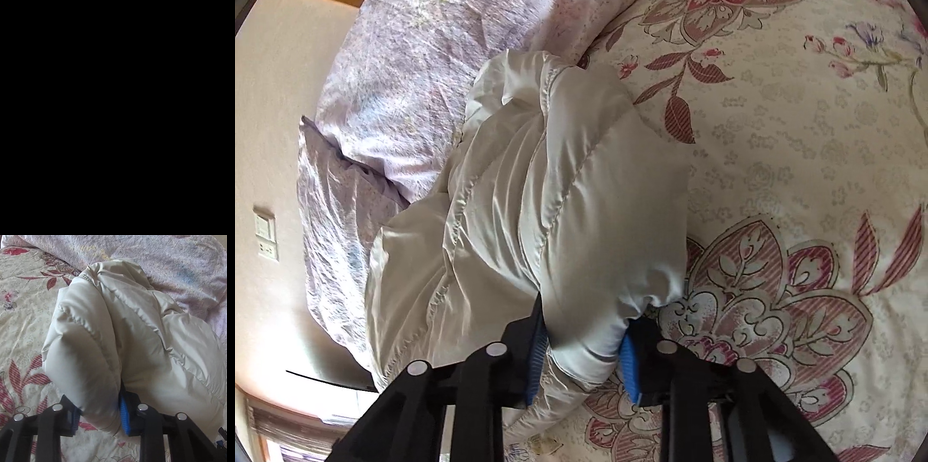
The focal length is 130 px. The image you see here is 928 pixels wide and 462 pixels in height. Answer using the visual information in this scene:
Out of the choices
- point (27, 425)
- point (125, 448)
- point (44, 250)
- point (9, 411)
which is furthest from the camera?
point (44, 250)

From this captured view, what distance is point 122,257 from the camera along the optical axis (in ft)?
0.71

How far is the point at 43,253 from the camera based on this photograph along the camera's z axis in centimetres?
21.8

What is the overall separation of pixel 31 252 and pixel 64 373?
1.012 feet

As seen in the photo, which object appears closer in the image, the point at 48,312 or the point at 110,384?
the point at 110,384

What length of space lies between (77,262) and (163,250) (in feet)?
0.62

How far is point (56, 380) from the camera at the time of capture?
8.0 cm

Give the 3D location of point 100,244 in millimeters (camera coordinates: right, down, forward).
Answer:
(-21, -209, 202)

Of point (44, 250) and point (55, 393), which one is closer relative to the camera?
point (55, 393)

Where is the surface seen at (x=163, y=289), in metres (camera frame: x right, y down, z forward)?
(0.110, -0.127, 0.250)

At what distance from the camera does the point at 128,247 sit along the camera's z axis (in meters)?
0.22

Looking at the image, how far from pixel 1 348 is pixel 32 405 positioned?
0.239 ft

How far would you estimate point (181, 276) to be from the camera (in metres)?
0.24

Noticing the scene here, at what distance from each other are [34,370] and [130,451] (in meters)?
0.16

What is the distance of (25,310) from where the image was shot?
0.468ft

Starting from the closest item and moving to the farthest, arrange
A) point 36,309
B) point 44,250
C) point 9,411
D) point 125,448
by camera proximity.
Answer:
point 9,411 < point 125,448 < point 36,309 < point 44,250

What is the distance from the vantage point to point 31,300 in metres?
0.15

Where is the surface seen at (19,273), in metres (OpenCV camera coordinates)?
(-0.164, -0.137, 0.161)

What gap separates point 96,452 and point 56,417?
0.09m

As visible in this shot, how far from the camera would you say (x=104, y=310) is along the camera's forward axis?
0.12 meters

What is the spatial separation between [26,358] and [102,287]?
113mm

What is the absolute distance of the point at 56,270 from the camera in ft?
0.69

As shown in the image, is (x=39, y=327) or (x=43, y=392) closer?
(x=43, y=392)
